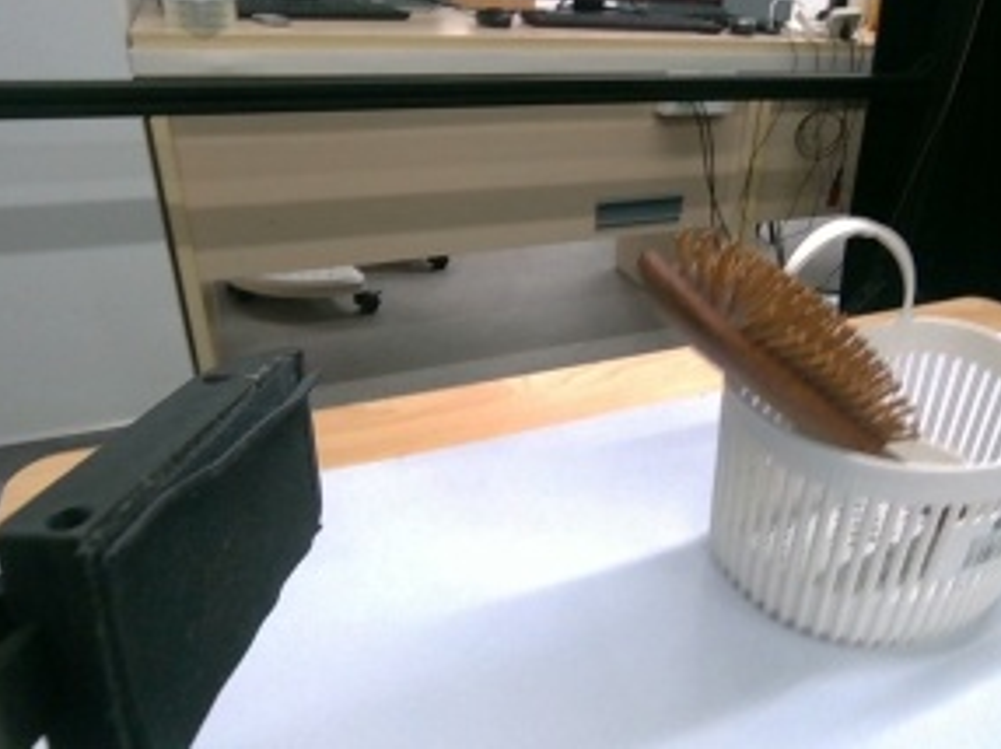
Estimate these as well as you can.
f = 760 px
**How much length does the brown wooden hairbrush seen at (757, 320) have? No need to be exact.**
111 mm

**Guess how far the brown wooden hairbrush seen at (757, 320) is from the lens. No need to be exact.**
259 mm

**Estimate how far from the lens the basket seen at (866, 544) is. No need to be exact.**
297 mm

